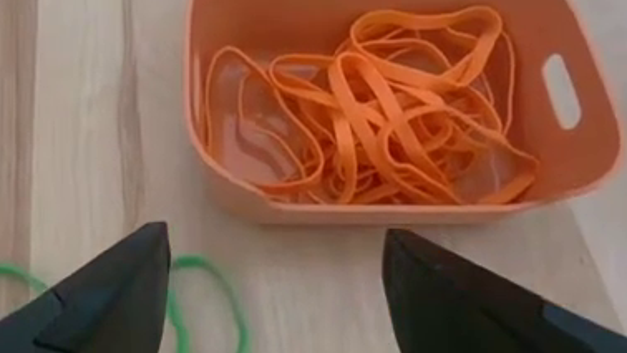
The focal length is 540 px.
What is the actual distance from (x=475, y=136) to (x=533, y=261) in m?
0.061

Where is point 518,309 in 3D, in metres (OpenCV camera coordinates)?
(0.026, 0.017, 0.076)

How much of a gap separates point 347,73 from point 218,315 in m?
0.111

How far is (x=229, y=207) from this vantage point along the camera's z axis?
21.6 centimetres

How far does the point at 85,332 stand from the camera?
0.059 m

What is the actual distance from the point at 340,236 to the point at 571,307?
9.8cm

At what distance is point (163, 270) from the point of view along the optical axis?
89 millimetres

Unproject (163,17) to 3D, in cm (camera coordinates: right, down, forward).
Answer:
(-7.6, -8.0, 25.9)

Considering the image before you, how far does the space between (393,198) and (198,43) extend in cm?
10.0

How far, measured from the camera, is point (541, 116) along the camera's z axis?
23.8 centimetres

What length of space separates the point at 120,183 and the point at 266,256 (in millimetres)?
69

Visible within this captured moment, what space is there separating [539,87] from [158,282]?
20.2 centimetres

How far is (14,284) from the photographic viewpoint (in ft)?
0.635

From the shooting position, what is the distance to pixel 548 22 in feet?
0.768

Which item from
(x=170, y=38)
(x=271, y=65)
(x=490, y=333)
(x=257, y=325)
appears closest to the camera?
(x=490, y=333)

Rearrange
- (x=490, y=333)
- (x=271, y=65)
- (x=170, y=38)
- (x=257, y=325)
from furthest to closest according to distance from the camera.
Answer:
(x=170, y=38) > (x=271, y=65) > (x=257, y=325) > (x=490, y=333)

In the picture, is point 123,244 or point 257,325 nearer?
point 123,244

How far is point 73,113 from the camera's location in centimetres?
22.8

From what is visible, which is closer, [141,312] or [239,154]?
[141,312]

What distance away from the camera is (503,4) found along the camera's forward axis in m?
0.241

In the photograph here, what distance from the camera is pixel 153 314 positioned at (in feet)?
0.279

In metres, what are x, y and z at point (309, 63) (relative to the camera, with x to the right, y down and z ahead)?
(-0.003, -0.049, 0.233)

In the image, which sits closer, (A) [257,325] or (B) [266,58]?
(A) [257,325]
